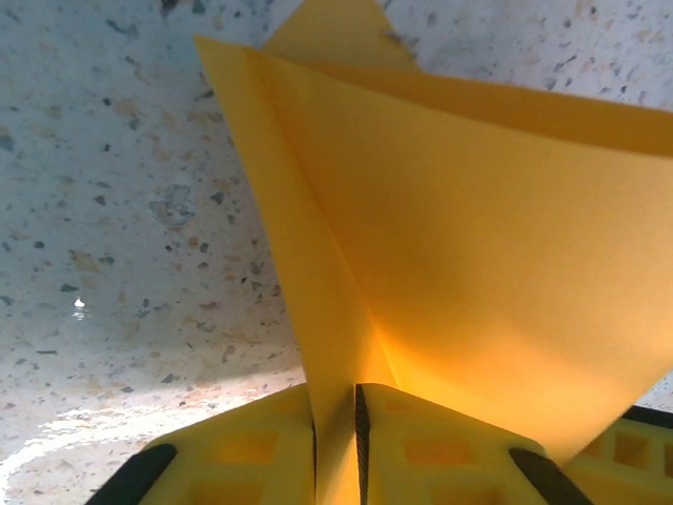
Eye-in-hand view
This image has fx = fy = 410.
(1) Does the ray from the fingers go within 3cm of the plane at pixel [473, 242]?
a. Yes
b. No
Solution: b. No
(2) How far past the fingertips, in the pointing direction, is the plane at pixel [473, 242]?
Solution: 0.7cm.
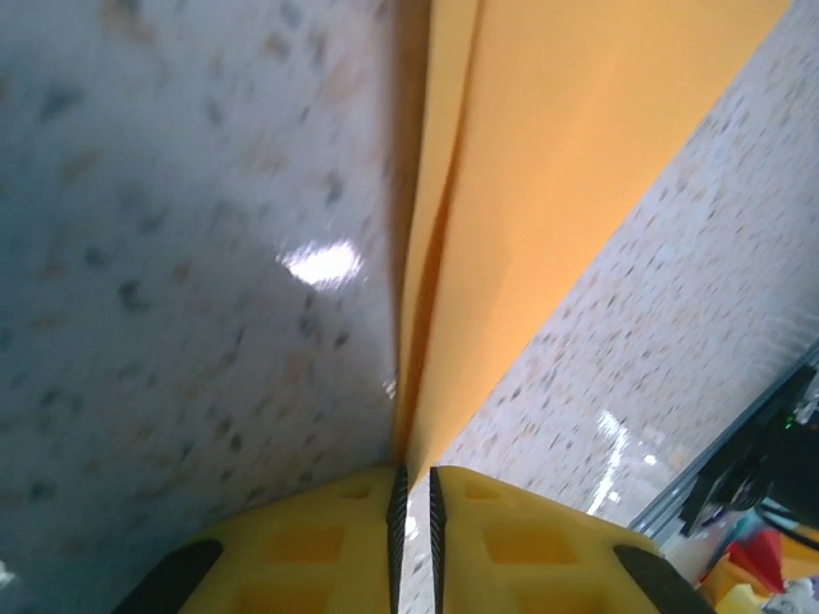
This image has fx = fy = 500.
(3) How far past the fingertips, in the pointing direction, is the paper at pixel [563, 192]?
a. 2.0cm
b. 3.5cm
Solution: a. 2.0cm
